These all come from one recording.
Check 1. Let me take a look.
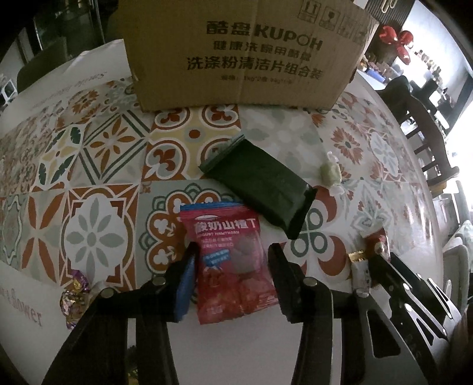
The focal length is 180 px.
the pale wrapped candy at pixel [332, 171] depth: 6.1 inches.
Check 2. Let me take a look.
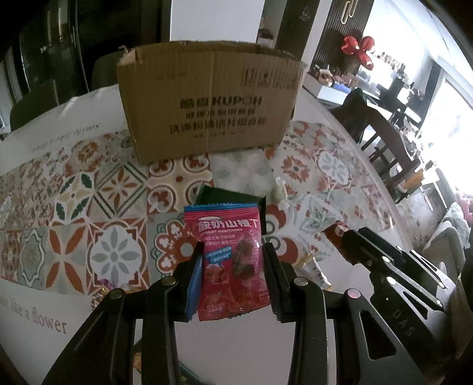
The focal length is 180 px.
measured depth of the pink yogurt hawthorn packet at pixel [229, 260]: 4.2 inches.
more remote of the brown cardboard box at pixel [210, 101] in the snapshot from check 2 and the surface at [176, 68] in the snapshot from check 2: The brown cardboard box at pixel [210, 101] in the snapshot from check 2.
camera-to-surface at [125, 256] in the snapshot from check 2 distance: 6.9 inches.
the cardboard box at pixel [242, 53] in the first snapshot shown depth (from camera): 4.6 inches.
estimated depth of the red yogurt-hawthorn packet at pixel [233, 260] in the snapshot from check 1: 4.4 inches.
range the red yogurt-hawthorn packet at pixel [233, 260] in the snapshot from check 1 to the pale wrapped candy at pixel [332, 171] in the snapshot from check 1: 4.9 inches.
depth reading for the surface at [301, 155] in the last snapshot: 11.9 inches.
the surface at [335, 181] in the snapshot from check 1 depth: 6.0 inches.
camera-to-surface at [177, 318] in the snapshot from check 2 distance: 2.4 inches.
